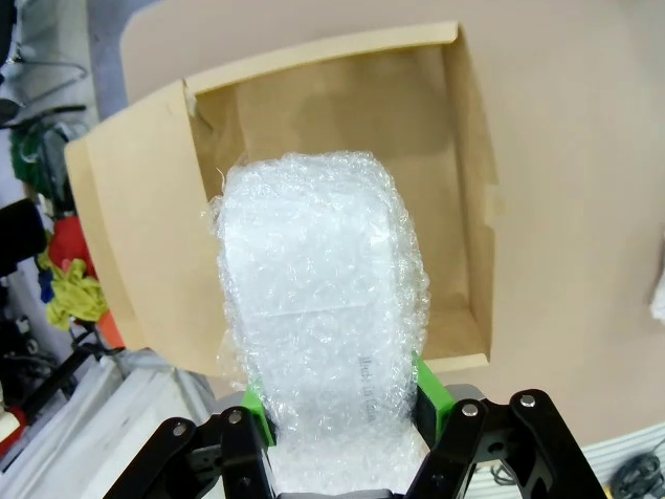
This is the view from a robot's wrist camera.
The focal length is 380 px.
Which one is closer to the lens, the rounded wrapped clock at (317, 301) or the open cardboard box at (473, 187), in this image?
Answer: the rounded wrapped clock
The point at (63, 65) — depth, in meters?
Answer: 1.191 meters
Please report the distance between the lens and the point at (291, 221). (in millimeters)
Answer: 100 millimeters
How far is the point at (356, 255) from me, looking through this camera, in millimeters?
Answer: 101 millimeters
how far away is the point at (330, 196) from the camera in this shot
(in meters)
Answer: 0.101 meters
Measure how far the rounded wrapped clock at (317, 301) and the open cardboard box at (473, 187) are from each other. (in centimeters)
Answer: 20.1 centimeters
